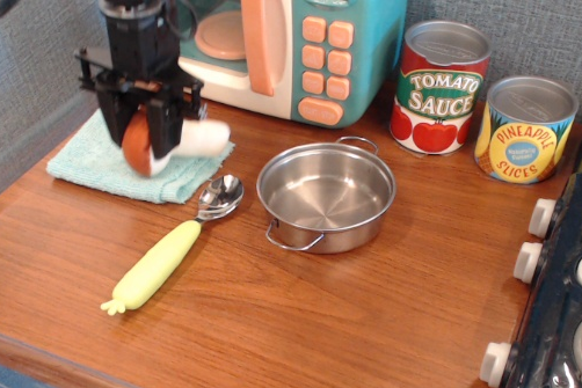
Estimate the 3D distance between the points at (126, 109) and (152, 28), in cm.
7.5
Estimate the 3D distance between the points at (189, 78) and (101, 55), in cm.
7.3
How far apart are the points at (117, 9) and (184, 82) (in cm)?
6.1
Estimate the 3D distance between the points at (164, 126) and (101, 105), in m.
0.054
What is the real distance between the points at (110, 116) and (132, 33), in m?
0.073
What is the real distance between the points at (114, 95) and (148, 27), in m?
0.061
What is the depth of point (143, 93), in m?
0.502
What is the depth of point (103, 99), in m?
0.508
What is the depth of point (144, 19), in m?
0.461
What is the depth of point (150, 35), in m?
0.473
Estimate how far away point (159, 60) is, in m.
0.492
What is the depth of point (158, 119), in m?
0.497
